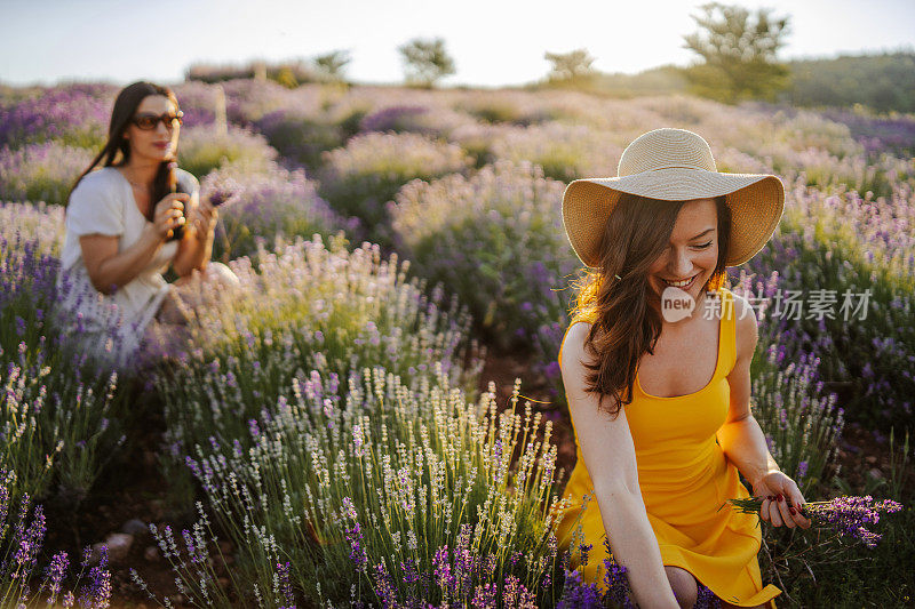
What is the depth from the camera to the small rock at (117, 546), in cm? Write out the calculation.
Opposite edges: (119, 533), (119, 561)
Actual size parallel to the image plane ~ 11.2 cm
Size in the image = 561 - 533 = 28 px
Focal length ~ 640 px
Depth = focal length * actual size / size in the image = 640 * 11.2 / 28 = 256.0 cm
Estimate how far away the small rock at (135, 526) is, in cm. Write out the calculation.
Opposite edges: (121, 528), (148, 528)
Actual size parallel to the image plane ~ 11.2 cm
Size in the image = 148 - 121 = 27 px
Depth = focal length * actual size / size in the image = 640 * 11.2 / 27 = 265.5 cm
